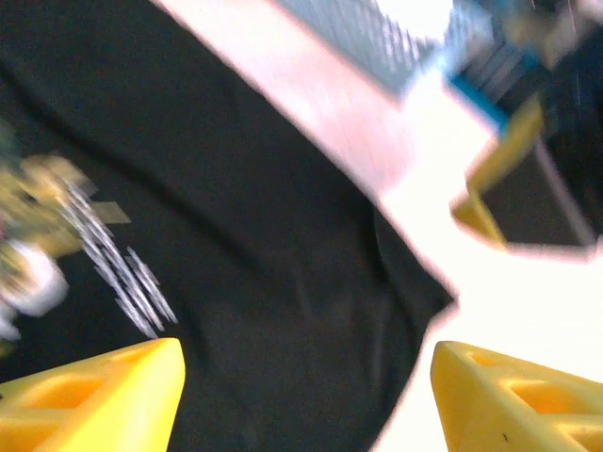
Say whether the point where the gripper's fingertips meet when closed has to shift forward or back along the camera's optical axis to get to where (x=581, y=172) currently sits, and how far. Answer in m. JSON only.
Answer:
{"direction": "forward", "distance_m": 0.063}

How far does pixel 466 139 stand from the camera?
1.614 feet

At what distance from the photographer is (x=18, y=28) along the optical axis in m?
0.321

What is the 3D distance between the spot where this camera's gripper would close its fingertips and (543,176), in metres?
0.136

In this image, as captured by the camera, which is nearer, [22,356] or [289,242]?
[22,356]

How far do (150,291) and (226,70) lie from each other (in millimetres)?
261

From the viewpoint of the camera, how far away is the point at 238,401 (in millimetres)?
219

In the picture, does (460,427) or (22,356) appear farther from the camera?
(22,356)

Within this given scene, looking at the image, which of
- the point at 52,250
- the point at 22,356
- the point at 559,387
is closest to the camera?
the point at 559,387

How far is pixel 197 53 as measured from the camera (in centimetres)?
39.1

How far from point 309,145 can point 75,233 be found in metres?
0.222

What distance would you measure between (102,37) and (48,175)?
0.177 meters

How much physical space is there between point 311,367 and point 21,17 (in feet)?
1.294

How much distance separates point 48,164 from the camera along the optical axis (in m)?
0.261

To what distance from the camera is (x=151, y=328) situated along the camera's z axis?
22.5 centimetres

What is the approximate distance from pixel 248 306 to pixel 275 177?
0.417 ft

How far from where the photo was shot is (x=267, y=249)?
0.287m

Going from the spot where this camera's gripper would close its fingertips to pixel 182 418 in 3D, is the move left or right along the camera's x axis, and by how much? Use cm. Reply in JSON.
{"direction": "left", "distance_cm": 6.8}

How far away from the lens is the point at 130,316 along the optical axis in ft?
0.736

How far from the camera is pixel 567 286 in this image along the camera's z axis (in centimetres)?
39.4

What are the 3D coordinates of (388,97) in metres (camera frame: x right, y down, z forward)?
(0.115, -0.168, 0.481)

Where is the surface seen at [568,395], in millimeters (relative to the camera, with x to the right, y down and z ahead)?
(49, 31, 66)

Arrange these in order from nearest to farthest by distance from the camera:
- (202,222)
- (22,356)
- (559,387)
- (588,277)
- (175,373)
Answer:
(559,387) < (175,373) < (22,356) < (202,222) < (588,277)

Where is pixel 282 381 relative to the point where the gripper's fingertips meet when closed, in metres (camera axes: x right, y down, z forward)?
(-0.014, 0.065, 0.139)

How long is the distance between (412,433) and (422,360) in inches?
2.11

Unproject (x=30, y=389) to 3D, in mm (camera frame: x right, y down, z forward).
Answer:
(-49, 30, 66)

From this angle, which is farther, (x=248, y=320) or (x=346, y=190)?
(x=346, y=190)
